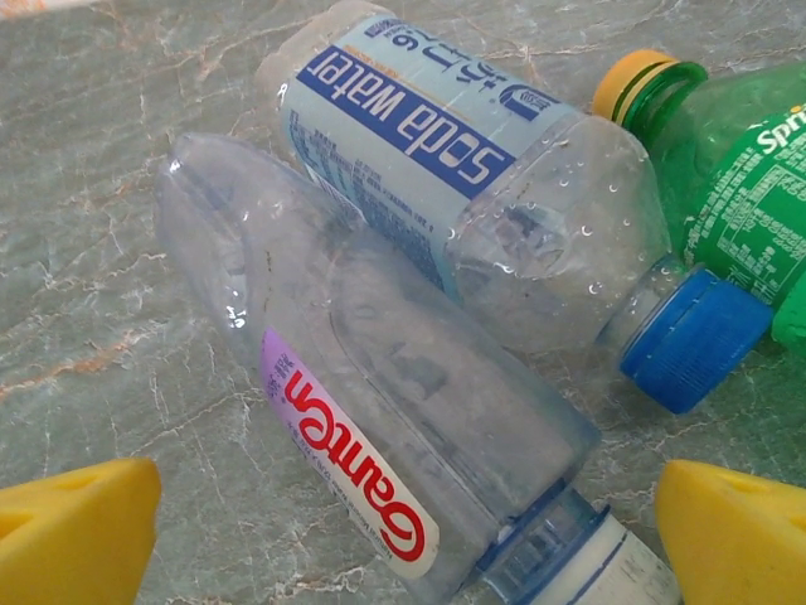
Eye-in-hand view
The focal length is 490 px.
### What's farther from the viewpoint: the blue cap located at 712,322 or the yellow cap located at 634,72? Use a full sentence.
From the camera's viewpoint, the farther of the blue cap located at 712,322 and the yellow cap located at 634,72 is the yellow cap.

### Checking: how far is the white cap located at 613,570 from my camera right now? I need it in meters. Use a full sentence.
The camera sees the white cap located at 613,570 at a depth of 0.090 m.

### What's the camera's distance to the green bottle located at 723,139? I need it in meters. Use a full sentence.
In this image, the depth of the green bottle located at 723,139 is roughly 0.119 m.

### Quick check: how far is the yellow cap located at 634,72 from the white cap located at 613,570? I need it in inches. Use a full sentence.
The actual distance between the yellow cap located at 634,72 and the white cap located at 613,570 is close to 5.7 in.

